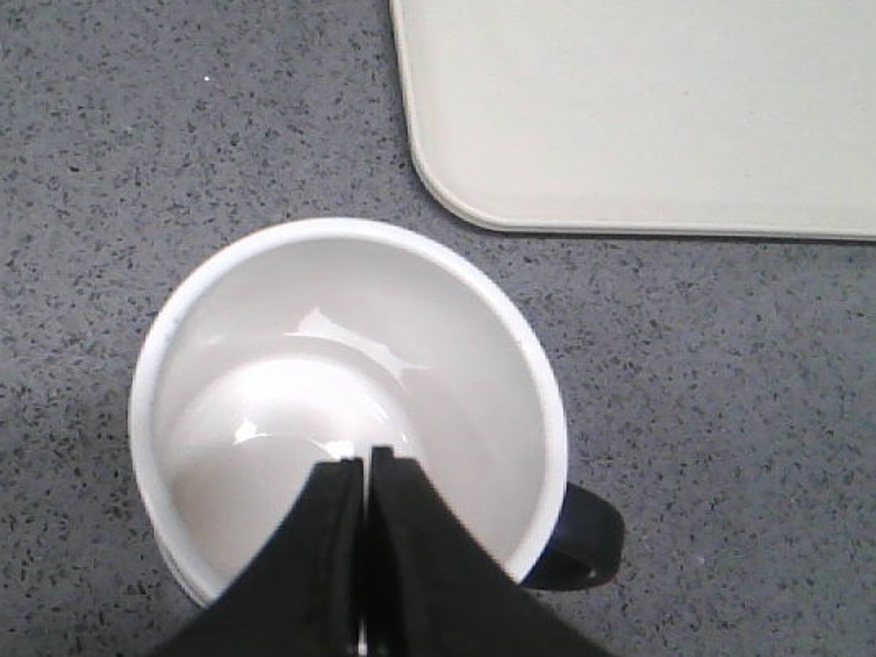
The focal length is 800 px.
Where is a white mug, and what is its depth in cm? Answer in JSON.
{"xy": [313, 336], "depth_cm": 22.3}
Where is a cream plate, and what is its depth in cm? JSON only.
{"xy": [660, 100], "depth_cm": 34.2}
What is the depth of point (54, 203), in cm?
26.1
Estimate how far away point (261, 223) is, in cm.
27.7
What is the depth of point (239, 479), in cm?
23.4
